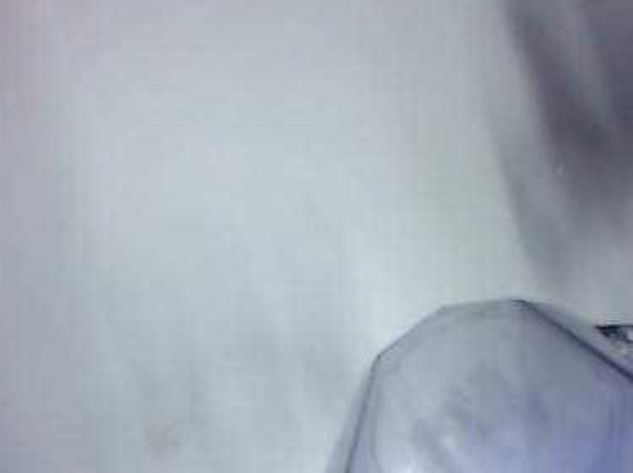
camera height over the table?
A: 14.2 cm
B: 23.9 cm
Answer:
B: 23.9 cm
